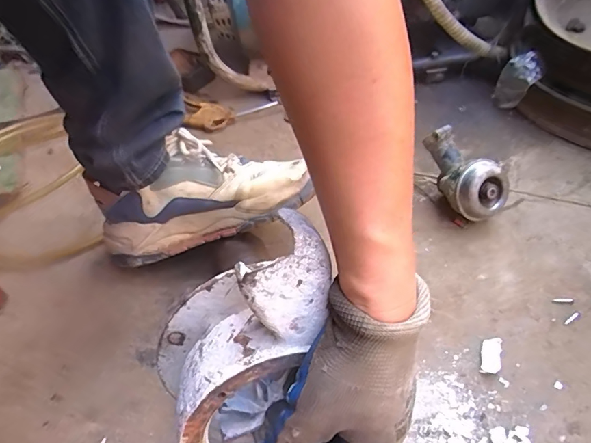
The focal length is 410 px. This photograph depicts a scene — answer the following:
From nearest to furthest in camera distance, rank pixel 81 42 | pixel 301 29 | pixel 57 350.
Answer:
pixel 301 29
pixel 81 42
pixel 57 350

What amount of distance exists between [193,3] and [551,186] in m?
0.59

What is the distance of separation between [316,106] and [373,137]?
34 millimetres

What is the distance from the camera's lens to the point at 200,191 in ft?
1.51

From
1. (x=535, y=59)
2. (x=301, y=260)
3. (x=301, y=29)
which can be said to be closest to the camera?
(x=301, y=29)

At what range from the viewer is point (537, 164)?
1.931ft

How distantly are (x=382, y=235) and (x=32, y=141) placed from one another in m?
0.71

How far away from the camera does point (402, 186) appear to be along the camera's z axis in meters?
0.22

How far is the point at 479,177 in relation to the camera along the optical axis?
1.558 feet

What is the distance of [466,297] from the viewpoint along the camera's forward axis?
0.46m

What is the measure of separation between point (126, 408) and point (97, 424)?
0.03m

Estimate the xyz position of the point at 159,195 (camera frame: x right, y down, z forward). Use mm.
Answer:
(-145, -28, 461)

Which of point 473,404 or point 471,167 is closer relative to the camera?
point 473,404

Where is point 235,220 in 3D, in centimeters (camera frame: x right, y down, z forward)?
(-6.4, -0.1, 46.0)

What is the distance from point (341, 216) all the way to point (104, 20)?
269mm

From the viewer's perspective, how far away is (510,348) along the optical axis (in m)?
0.41

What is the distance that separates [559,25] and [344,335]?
2.172ft

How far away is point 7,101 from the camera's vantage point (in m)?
0.82

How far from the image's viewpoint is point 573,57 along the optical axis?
0.55 m

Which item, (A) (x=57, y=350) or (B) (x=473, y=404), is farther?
(A) (x=57, y=350)

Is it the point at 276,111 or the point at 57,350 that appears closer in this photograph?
the point at 57,350

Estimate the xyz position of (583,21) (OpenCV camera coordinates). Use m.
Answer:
(0.441, -0.307, 0.598)

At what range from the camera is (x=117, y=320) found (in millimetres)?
498
